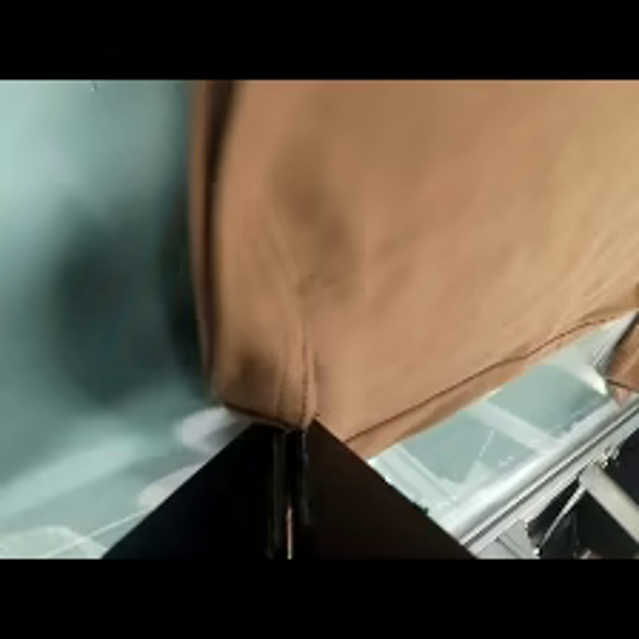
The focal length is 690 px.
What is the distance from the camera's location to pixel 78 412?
0.135 m

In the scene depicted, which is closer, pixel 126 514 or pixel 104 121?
pixel 104 121

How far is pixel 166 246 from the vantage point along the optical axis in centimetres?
12.5

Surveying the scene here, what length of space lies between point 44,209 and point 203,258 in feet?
0.108

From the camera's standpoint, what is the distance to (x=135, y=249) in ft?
0.396

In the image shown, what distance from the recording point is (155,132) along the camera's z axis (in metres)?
0.110

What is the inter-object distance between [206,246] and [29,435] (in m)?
0.049

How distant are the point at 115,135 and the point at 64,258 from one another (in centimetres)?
2.2

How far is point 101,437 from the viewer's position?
143 millimetres

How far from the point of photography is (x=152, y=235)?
0.398 ft

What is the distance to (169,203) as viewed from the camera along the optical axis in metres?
0.120

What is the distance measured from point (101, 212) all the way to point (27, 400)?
0.038m

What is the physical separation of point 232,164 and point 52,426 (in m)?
0.061

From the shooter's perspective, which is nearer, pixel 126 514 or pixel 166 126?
pixel 166 126

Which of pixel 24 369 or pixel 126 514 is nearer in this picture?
pixel 24 369

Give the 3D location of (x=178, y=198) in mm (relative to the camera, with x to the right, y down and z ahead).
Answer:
(-21, -23, 120)

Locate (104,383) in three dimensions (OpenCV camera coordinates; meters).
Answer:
(-0.038, 0.010, 0.134)

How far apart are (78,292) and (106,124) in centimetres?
3.0

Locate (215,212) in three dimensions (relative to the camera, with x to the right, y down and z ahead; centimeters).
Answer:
(-1.5, -2.1, 12.4)

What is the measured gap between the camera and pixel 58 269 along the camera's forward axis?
0.369 feet

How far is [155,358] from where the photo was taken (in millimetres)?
140
